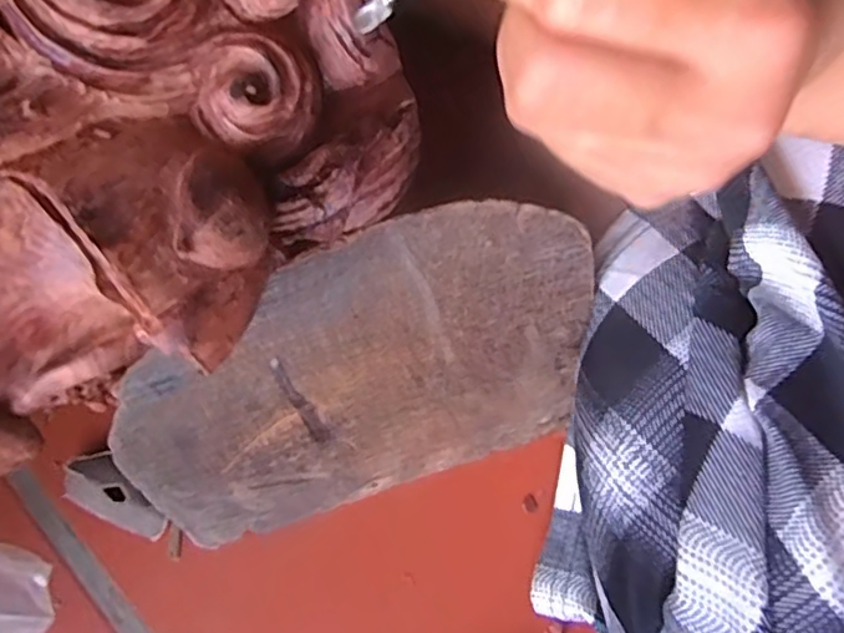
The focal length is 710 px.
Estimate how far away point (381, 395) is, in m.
0.280
